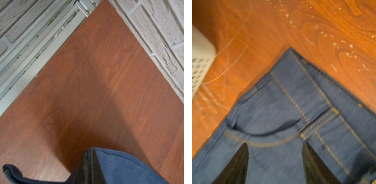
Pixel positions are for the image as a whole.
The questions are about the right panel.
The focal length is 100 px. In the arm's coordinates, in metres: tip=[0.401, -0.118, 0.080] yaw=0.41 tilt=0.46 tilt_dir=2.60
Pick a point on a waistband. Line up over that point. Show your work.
Waistband: pixel (301, 76)
Where the gripper would land: (286, 120)
Offset right in the image ≈ 0.021 m
Offset up in the image ≈ 0.063 m
Image right, in the arm's axes = (cos(yaw), sin(yaw)) = (cos(0.41), sin(0.41)) = (0.917, 0.399)
Image up, in the arm's axes = (-sin(yaw), cos(yaw)) = (-0.399, 0.917)
Move = offset right * image right + offset up * image up = 0.021 * (0.917, 0.399) + 0.063 * (-0.399, 0.917) = (-0.006, 0.066) m
Goal = tip + move = (0.401, -0.118) + (-0.006, 0.066) = (0.395, -0.052) m
Length of the move = sqrt((-0.006)^2 + 0.066^2) = 0.066 m
Lined up before moving (within 0.02 m)? 0.066 >= 0.02, so no
